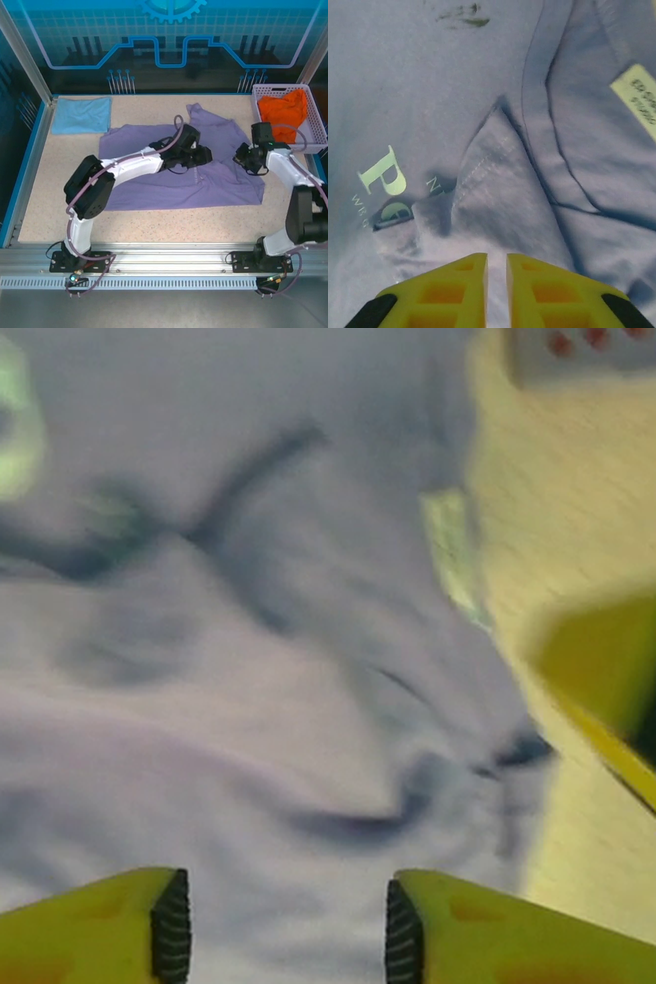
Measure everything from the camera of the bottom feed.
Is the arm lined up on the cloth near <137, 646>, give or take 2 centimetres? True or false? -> false
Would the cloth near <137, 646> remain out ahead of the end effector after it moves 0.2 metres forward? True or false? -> false
